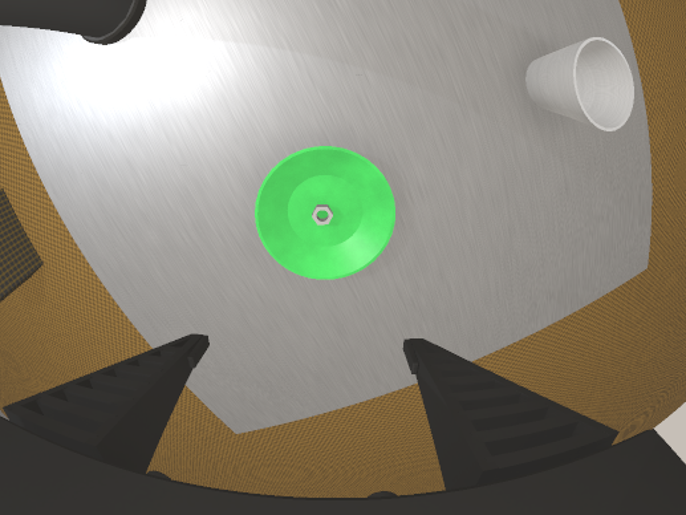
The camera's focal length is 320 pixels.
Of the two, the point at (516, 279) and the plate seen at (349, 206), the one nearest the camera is the plate seen at (349, 206).
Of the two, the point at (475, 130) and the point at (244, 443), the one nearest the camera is the point at (475, 130).
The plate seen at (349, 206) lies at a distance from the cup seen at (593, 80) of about 31.4 centimeters.
